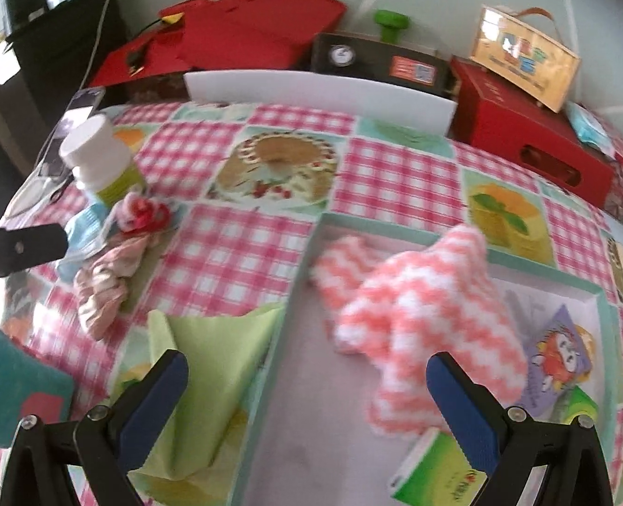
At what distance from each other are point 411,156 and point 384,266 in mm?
169

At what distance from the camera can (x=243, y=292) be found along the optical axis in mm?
202

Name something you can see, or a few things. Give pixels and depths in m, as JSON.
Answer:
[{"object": "pink-and-white zigzag fluffy cloth", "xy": [411, 326], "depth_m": 0.127}, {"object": "shallow mint-rimmed box", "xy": [289, 311], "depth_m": 0.170}]

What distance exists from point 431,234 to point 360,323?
0.091 metres

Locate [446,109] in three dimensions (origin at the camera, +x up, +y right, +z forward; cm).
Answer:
(19.3, 18.0, 31.8)

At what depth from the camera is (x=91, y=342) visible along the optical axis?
173mm

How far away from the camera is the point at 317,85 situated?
344mm

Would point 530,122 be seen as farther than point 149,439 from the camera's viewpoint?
Yes

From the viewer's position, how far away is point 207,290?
20.2 centimetres

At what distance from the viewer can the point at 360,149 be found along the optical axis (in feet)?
0.935

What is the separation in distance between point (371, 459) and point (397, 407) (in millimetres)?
46

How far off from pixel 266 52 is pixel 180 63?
0.176 m

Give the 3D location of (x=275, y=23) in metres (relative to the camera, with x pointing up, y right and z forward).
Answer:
(0.329, -0.048, 0.310)

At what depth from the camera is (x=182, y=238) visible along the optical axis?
22.9 centimetres

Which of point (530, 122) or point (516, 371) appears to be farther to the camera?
point (530, 122)

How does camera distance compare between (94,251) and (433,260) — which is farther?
(94,251)

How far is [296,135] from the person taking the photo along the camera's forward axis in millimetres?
297

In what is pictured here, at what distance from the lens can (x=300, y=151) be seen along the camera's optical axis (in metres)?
0.284
